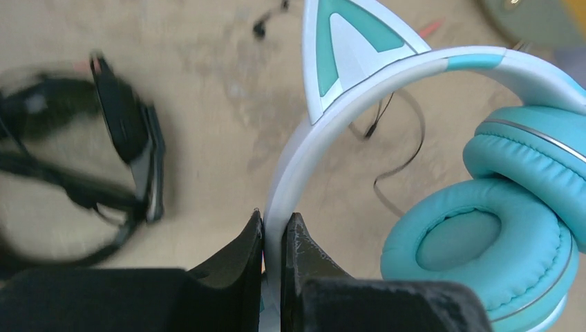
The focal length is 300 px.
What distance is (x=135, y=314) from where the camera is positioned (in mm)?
37

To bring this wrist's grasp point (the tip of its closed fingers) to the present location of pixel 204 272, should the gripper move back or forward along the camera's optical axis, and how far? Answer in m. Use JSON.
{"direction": "back", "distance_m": 0.071}

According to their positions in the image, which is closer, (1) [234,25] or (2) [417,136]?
(1) [234,25]

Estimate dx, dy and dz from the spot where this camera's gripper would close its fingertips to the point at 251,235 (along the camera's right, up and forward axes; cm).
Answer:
(-0.9, 0.0, -3.7)

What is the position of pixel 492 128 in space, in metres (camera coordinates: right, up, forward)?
(0.095, 0.019, 0.144)

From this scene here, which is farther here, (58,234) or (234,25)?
(234,25)

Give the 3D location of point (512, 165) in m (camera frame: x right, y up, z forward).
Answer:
(0.098, 0.001, 0.134)

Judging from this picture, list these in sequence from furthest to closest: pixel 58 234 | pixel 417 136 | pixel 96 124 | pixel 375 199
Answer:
1. pixel 417 136
2. pixel 375 199
3. pixel 96 124
4. pixel 58 234

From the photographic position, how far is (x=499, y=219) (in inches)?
5.40

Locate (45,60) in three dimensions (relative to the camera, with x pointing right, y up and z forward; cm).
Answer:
(-25.5, 10.9, 29.7)

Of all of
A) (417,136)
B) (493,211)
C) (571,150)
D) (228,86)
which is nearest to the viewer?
(571,150)

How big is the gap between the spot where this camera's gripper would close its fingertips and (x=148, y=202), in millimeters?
177

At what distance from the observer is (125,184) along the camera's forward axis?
30.1cm

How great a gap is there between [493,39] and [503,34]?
0.02 meters

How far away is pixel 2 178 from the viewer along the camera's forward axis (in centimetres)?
27.2

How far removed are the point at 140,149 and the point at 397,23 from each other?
23.5cm

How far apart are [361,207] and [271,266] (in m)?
0.26

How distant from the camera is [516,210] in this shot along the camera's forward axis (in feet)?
0.43

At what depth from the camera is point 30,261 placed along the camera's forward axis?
0.27 metres

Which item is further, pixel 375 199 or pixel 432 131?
pixel 432 131

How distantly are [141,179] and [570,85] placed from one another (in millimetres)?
297

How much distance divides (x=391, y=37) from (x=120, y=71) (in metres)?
0.31

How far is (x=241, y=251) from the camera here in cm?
9.5

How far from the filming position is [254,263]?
9.7 centimetres

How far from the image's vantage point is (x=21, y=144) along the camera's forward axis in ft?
0.86

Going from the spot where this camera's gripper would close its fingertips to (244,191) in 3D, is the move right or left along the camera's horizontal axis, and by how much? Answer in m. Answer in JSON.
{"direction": "left", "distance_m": 0.052}

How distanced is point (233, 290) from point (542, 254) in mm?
122
